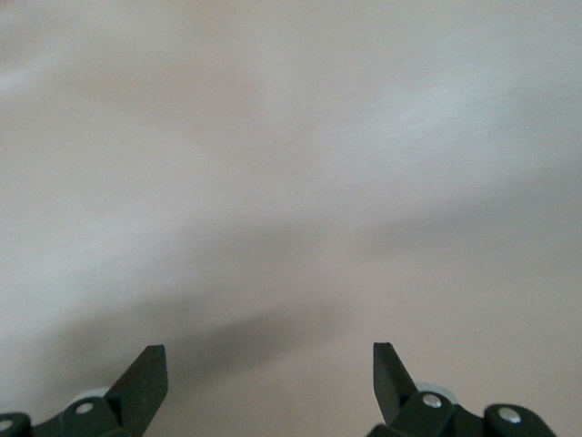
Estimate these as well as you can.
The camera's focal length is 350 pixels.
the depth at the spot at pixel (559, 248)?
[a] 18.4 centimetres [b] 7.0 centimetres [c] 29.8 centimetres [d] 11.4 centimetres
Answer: [c] 29.8 centimetres
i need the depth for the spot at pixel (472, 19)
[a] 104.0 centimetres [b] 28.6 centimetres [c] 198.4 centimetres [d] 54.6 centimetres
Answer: [b] 28.6 centimetres
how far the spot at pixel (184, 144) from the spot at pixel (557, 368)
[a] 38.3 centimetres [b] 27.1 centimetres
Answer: [a] 38.3 centimetres
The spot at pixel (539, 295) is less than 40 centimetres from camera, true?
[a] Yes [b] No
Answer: [a] Yes
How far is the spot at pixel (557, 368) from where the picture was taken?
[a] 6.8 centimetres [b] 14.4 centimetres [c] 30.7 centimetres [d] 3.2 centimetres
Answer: [c] 30.7 centimetres
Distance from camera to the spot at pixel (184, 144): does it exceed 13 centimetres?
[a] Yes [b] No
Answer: [a] Yes
